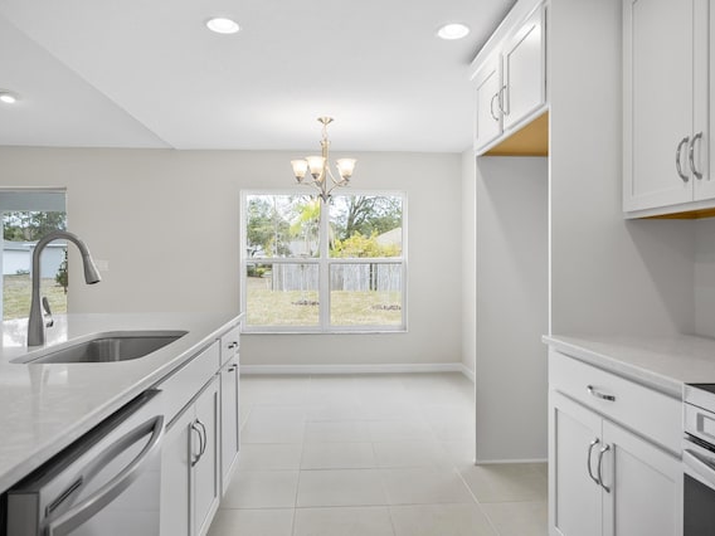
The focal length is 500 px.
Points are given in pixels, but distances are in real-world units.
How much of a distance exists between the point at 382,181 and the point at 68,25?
3.41m

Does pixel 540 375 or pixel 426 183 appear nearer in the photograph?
pixel 540 375

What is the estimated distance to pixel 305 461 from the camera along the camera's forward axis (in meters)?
3.02

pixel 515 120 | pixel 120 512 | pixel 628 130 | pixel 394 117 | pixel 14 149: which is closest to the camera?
pixel 120 512

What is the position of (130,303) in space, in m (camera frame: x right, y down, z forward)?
(-2.42, 0.38, 5.27)

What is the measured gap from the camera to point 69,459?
879mm

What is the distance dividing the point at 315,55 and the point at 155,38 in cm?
87

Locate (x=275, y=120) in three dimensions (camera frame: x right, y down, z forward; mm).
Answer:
(-697, -1249, 4191)

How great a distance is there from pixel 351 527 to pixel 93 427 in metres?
1.60

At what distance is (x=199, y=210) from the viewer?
530 centimetres

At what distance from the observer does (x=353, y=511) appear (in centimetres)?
242

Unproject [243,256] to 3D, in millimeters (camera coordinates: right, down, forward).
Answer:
(-1237, -130, 5383)

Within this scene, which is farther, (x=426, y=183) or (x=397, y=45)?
(x=426, y=183)

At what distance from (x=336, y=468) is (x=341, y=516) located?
1.79 ft

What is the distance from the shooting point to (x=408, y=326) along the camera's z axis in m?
5.40

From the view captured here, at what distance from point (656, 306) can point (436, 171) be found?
3575 millimetres

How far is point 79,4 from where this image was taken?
7.41 ft

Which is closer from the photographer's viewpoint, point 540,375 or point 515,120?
point 515,120

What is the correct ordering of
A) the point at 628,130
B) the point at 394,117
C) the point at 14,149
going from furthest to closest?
the point at 14,149
the point at 394,117
the point at 628,130

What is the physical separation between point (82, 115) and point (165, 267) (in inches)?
67.4

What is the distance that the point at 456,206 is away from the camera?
541cm

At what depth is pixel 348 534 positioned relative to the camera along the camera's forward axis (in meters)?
2.22

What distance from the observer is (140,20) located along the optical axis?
96.0 inches
